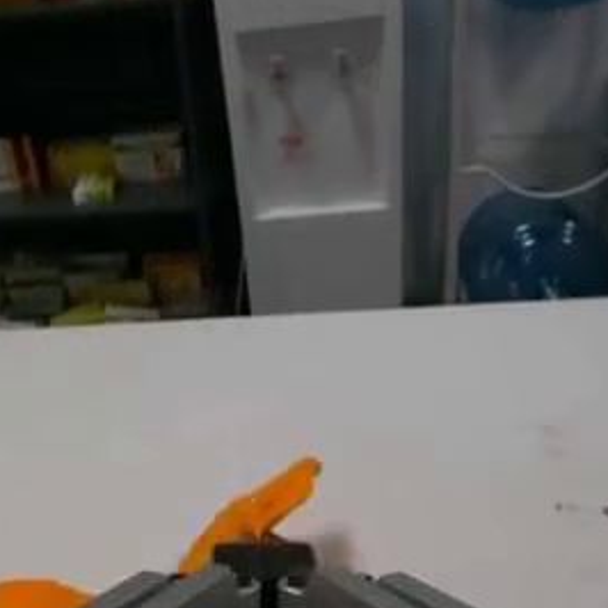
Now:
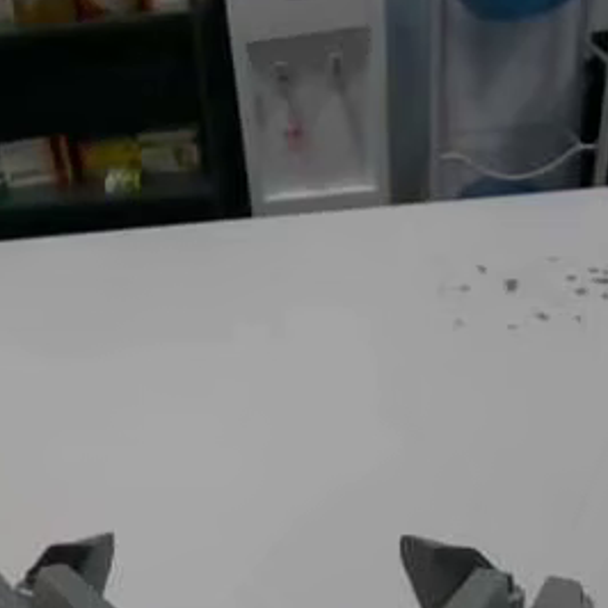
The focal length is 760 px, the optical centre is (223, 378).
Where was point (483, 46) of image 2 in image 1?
[511, 38]
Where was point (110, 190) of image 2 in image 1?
[80, 202]
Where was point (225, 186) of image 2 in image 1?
[211, 198]
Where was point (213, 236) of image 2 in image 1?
[173, 354]
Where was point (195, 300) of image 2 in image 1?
[131, 503]
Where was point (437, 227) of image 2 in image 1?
[533, 358]
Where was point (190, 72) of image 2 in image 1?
[173, 64]
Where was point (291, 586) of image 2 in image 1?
out of view
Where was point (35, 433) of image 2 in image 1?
out of view
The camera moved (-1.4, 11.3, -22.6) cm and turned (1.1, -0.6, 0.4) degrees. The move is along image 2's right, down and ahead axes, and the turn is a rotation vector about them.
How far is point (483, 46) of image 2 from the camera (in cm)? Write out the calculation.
In image 1: (511, 38)
Lens distortion: small
Corrected for the turn = (511, 38) rotated by (-1.1, 0.6, -0.4) degrees = (515, 52)
Parallax in x = 515 − 483 = 32 px
Pixels from centre = 515 − 223 = 292 px
Depth = (focal length × move right − pixels from centre × move ahead) ÷ parallax = (760 × (-1.4) − 292 × (-22.6)) ÷ 32 = (-1064 − (-6599.2)) ÷ 32 = 5535.2 ÷ 32 = 173.0 cm
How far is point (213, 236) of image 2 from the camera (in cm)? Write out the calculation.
In image 1: (173, 354)
Lens distortion: small
Corrected for the turn = (173, 354) rotated by (-1.1, 0.6, -0.4) degrees = (181, 369)
Parallax in y = 369 − 236 = 133 px
Pixels from centre = 369 − 378 = -9 px
Depth = (focal length × move down − pixels from centre × move ahead) ÷ parallax = (760 × 11.3 − (-9) × (-22.6)) ÷ 133 = (8588 − 203.4) ÷ 133 = 8384.6 ÷ 133 = 63.0 cm
